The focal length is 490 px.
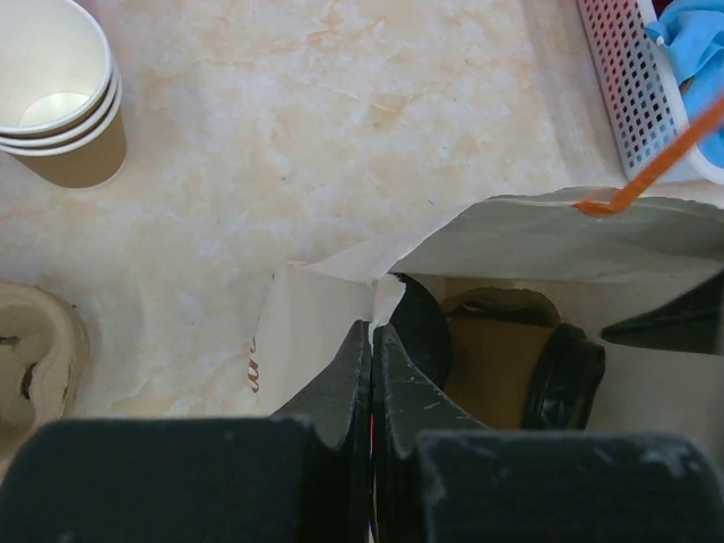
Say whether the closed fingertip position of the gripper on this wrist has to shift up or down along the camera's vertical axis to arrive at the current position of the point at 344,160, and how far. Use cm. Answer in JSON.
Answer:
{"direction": "up", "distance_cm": 11.5}

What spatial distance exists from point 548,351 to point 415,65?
12.28 inches

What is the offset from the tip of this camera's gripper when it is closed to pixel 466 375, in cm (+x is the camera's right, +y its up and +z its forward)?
(6.3, -4.6, 15.9)

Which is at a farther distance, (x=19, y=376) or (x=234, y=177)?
(x=234, y=177)

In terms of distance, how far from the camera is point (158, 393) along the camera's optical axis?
0.35m

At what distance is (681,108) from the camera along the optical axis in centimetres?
39.5

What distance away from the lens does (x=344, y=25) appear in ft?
1.48

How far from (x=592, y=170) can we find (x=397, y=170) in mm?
211

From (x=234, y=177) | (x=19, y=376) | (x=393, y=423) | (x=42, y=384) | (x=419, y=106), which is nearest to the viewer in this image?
(x=393, y=423)

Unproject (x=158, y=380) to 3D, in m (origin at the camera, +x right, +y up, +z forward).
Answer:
(-0.143, -0.077, 0.348)

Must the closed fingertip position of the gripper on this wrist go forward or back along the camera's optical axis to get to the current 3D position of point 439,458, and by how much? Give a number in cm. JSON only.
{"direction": "back", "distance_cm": 11.7}

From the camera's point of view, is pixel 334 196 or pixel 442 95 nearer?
pixel 334 196

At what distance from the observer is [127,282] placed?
1.171 feet

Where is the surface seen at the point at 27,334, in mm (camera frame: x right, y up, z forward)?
(-207, -39, 304)

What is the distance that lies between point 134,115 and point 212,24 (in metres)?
0.11

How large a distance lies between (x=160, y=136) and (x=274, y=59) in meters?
0.12

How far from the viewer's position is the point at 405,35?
468mm

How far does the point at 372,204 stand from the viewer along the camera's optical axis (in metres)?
0.42

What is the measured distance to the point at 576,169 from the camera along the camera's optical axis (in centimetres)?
48.5

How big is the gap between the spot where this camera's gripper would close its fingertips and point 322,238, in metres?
0.26

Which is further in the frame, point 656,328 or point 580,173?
point 580,173

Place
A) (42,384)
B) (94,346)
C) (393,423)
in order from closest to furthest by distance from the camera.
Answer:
1. (393,423)
2. (42,384)
3. (94,346)

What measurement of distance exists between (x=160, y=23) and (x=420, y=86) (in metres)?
0.23

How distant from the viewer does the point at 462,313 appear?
33.2 centimetres

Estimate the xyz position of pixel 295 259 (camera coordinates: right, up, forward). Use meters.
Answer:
(-0.052, 0.009, 0.392)

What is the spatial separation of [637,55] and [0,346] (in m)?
0.55

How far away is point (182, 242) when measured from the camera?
373mm
